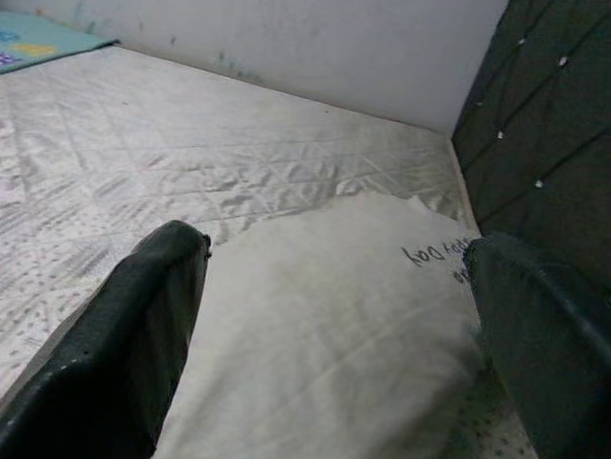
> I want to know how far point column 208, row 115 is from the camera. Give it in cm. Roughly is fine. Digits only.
103
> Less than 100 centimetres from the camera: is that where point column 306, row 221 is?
yes
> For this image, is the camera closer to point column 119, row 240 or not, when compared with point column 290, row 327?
no
